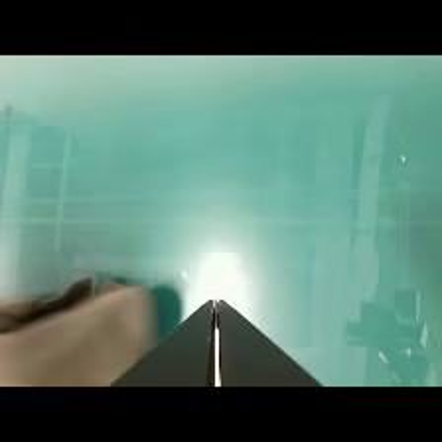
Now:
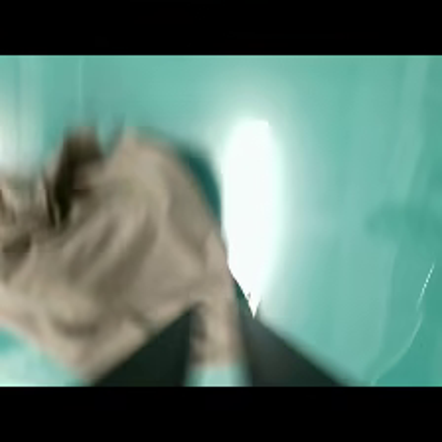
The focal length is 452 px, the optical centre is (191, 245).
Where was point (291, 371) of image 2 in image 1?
on the gripper
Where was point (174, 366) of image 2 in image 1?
on the gripper
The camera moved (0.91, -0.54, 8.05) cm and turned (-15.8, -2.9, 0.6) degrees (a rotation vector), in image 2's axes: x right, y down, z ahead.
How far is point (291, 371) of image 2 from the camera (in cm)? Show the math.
Match in image 1: it moves with the camera, so can't triangulate
Depth by eye ≈ 10.9 cm
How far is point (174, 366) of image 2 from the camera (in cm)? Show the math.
Match in image 1: it moves with the camera, so can't triangulate
Depth by eye ≈ 11.3 cm
